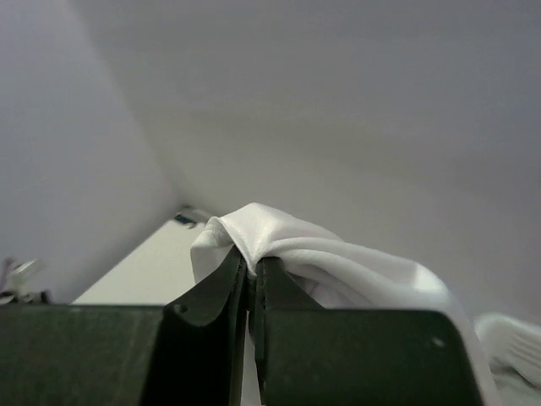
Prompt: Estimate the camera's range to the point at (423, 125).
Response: Looks like 0.404 m.

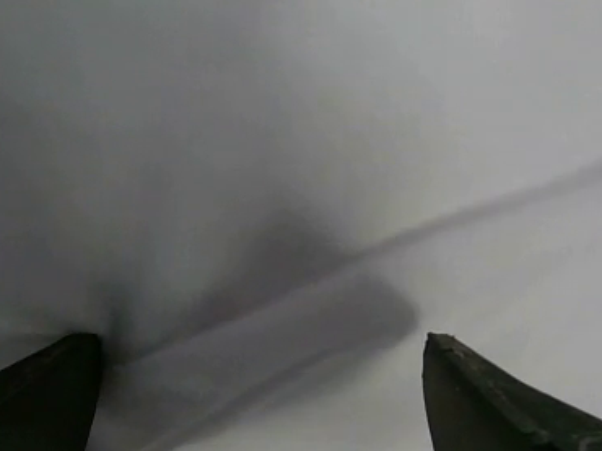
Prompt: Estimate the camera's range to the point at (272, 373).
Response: Looks like 0.167 m.

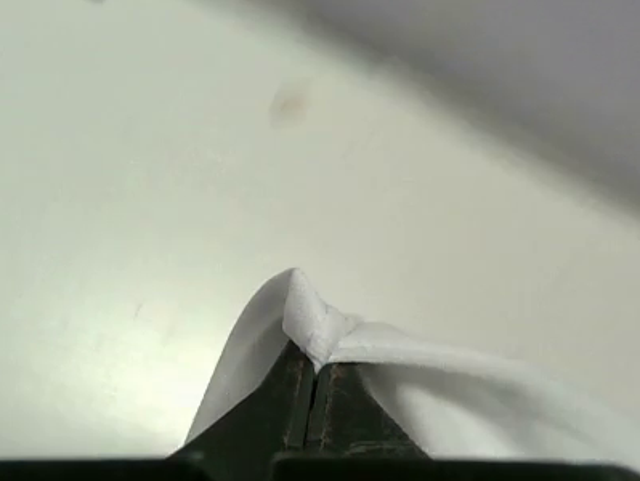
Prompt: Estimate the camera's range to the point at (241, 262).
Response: Looks like 0.469 m.

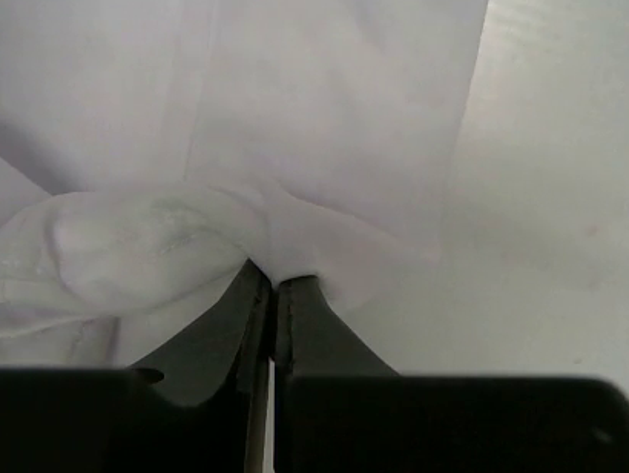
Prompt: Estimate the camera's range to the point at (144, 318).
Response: Looks like 0.181 m.

